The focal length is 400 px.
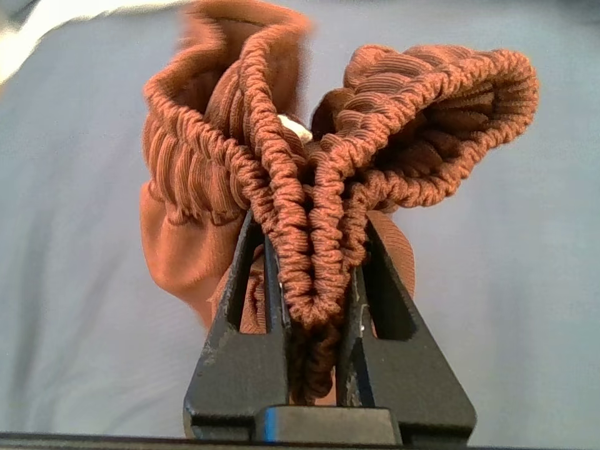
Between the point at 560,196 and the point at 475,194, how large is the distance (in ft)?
0.34

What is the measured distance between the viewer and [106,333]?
0.43 metres

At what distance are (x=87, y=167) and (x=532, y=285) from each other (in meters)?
0.57

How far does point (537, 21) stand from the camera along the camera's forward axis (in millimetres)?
651

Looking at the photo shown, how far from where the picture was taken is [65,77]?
60.1 cm

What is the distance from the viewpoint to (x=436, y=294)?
0.46 metres

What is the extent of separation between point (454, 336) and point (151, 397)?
329 mm

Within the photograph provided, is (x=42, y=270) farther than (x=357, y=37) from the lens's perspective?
No

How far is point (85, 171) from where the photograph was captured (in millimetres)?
521

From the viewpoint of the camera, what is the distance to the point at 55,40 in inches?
25.32

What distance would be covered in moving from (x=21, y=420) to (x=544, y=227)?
0.63 metres

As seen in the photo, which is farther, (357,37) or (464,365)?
(357,37)

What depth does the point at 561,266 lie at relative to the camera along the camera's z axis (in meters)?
0.47

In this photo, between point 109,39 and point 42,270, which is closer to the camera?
point 42,270

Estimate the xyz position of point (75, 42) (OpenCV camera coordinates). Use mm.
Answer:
(-380, -307, 639)

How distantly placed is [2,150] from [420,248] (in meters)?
0.58

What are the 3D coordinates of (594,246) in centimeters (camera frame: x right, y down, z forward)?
(34.2, 2.5, 48.7)

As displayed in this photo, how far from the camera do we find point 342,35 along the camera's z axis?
2.095ft

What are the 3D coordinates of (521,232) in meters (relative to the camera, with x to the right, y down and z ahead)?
(0.262, 0.009, 0.493)

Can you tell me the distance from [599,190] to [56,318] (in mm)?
675

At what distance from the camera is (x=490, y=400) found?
41.0cm
